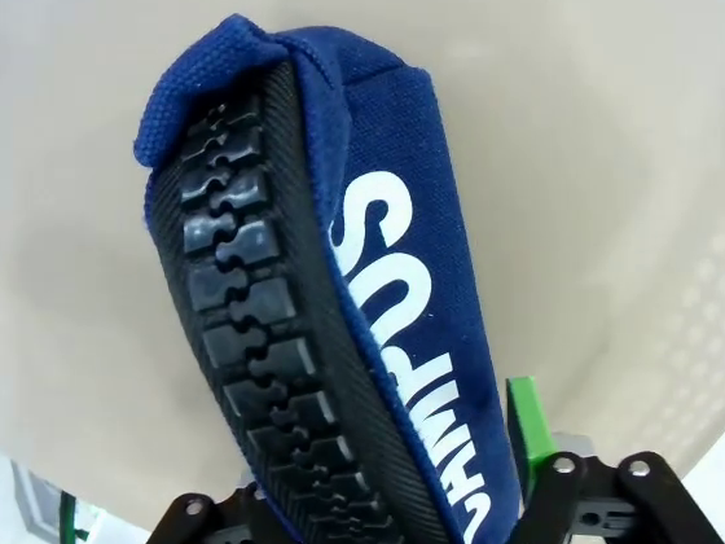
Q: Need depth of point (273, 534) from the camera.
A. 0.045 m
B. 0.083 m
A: B
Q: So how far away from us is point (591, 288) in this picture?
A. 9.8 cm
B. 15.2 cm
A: B
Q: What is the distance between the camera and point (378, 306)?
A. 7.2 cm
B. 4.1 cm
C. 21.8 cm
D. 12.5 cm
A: D
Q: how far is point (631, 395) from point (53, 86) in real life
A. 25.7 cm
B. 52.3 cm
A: A
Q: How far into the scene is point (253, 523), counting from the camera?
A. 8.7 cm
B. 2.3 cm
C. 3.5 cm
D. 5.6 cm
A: A
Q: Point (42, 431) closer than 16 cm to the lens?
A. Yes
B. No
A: B
